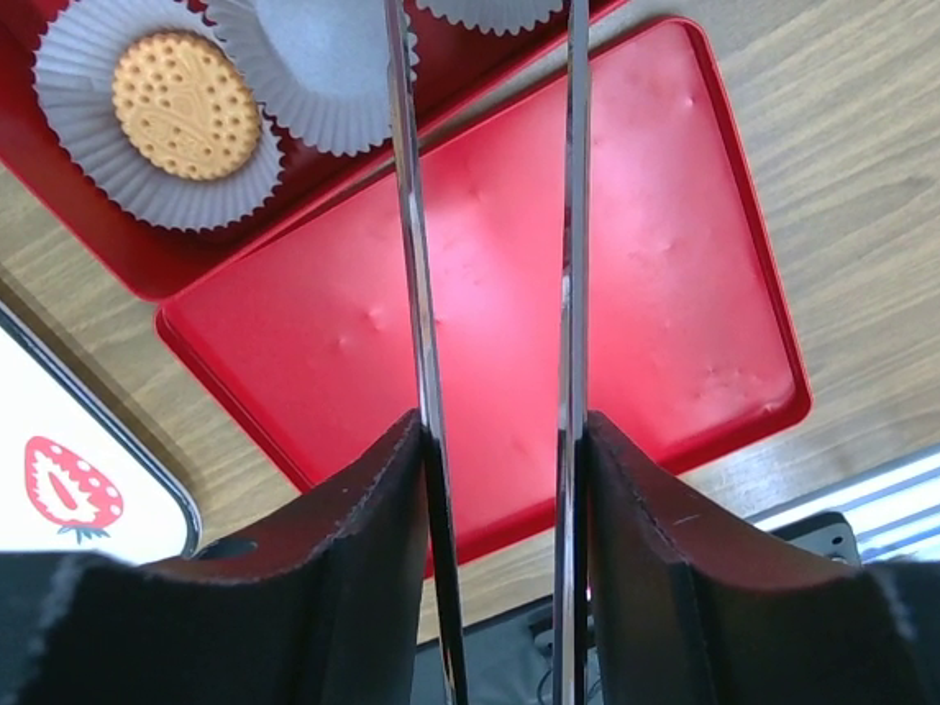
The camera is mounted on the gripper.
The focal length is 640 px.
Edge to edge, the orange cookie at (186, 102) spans five centimetres.
